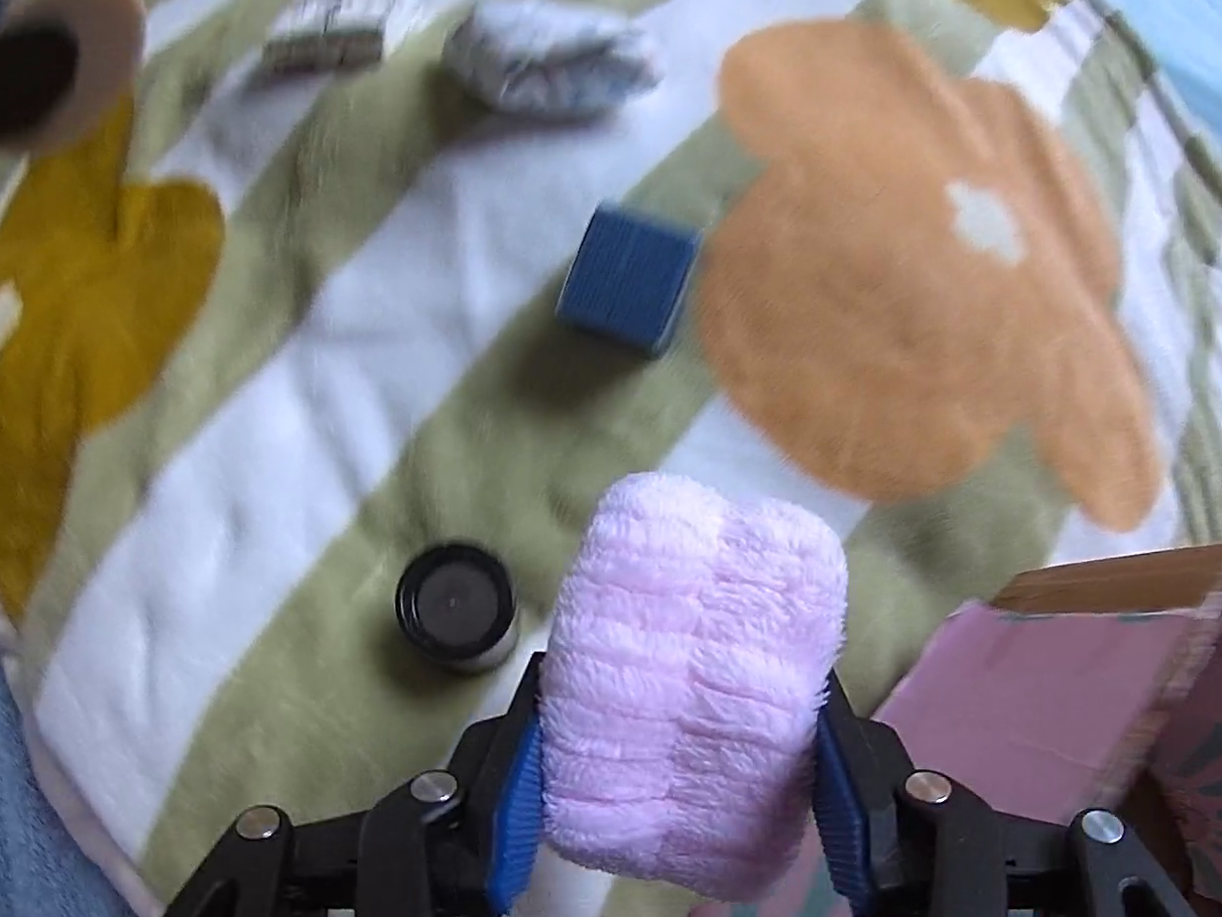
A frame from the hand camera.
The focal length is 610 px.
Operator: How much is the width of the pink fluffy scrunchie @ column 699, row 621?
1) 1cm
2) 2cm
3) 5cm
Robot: 3
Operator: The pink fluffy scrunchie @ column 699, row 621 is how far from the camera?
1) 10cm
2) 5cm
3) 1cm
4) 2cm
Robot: 1
